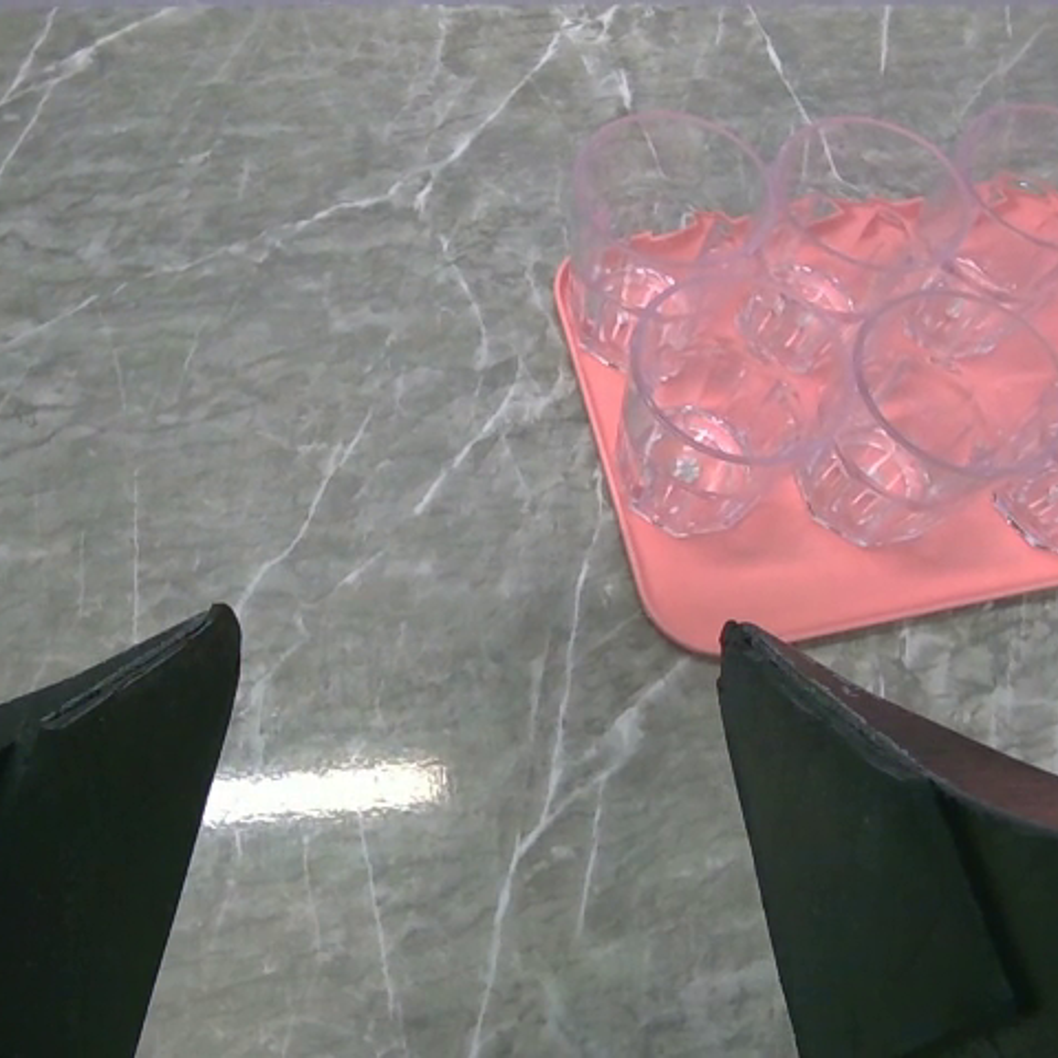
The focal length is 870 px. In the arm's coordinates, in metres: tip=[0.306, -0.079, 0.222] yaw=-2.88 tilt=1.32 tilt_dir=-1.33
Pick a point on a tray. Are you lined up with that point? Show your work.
Tray: at (785, 574)
Where the gripper would land, going straight down: (454, 808)
Error right in the image ≈ 0.143 m
Error up in the image ≈ 0.102 m
Image right, in the arm's axes = (cos(yaw), sin(yaw)) = (cos(-2.88), sin(-2.88)) = (-0.966, -0.259)
Image up, in the arm's axes = (-sin(yaw), cos(yaw)) = (0.259, -0.966)
Move = error right × image right + error up × image up = 0.143 × (-0.966, -0.259) + 0.102 × (0.259, -0.966) = (-0.112, -0.136) m
New position = tip + move = (0.306, -0.079) + (-0.112, -0.136) = (0.194, -0.215) m
Length of the move = √((-0.112)² + (-0.136)²) = 0.176 m
Lined up (within 0.02 m)? 0.176 ≥ 0.02, so no
